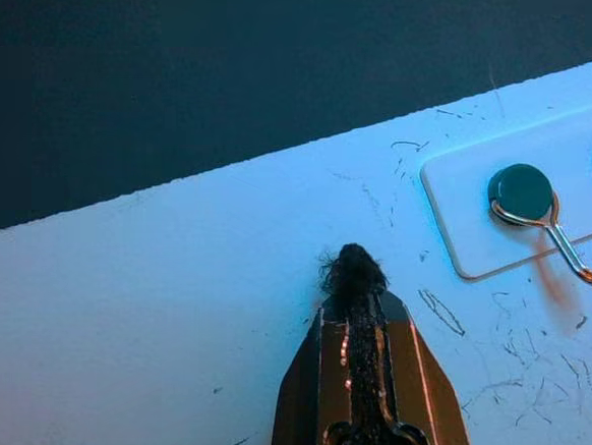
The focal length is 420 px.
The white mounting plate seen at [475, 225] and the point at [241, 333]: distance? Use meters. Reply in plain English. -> The segment joining the white mounting plate seen at [475, 225] and the point at [241, 333] has a length of 0.080 meters.
